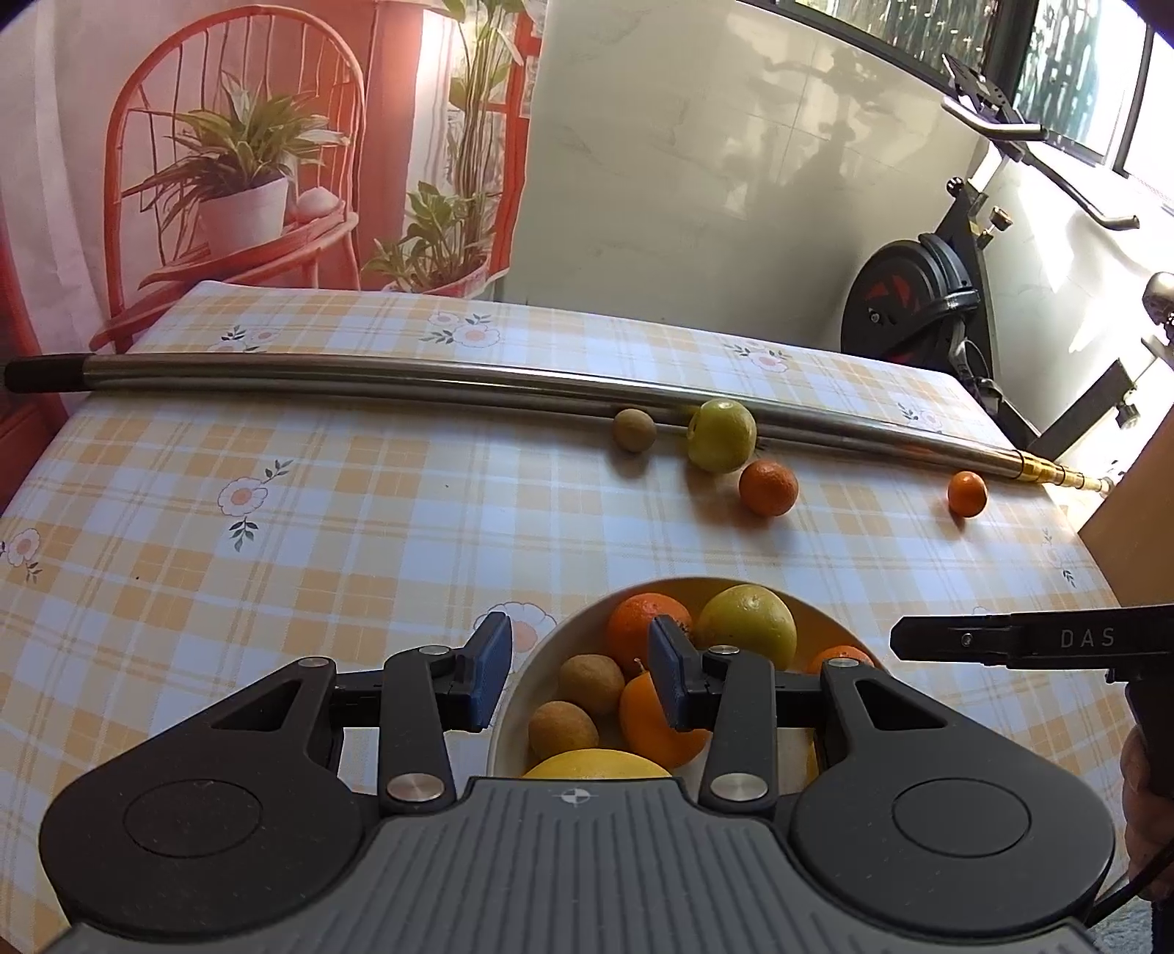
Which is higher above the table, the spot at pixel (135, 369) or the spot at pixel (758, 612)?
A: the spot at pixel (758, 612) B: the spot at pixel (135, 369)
A
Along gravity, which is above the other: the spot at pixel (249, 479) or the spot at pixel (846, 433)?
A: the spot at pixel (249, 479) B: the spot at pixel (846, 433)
B
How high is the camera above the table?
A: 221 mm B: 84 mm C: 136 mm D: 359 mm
A
